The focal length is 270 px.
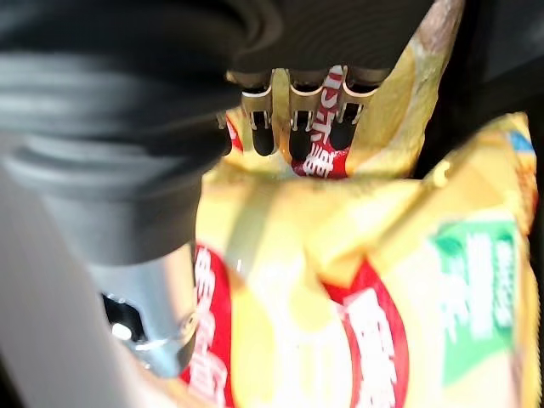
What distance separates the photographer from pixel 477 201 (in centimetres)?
13.3

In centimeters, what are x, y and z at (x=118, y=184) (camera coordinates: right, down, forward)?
(-2.7, -0.6, 5.2)

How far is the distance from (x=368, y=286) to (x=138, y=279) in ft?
0.37

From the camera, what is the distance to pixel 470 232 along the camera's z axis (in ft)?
0.43

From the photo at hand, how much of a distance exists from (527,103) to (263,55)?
0.540 ft

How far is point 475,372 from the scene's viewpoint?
12.2cm

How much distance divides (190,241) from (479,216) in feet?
0.46

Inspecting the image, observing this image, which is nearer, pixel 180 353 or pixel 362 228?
pixel 180 353

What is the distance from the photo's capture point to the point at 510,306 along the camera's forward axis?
0.404 ft

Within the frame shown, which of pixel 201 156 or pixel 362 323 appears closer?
pixel 201 156

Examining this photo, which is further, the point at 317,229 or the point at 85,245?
the point at 317,229

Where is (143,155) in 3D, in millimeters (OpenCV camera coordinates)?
(-22, -12, 51)

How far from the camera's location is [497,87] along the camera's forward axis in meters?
0.15

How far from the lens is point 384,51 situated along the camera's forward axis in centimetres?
8.2

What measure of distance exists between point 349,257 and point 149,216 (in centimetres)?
10.9

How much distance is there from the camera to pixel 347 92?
4.49 inches

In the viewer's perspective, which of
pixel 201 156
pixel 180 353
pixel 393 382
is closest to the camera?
pixel 201 156

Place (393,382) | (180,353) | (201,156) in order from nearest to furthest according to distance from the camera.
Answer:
(201,156), (180,353), (393,382)

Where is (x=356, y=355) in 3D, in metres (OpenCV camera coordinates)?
(0.046, 0.066, 0.128)

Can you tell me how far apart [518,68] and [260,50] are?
0.16m

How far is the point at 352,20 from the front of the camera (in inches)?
2.65

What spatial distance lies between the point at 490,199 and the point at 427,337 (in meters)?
0.07

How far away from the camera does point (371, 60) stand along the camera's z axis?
0.09 meters
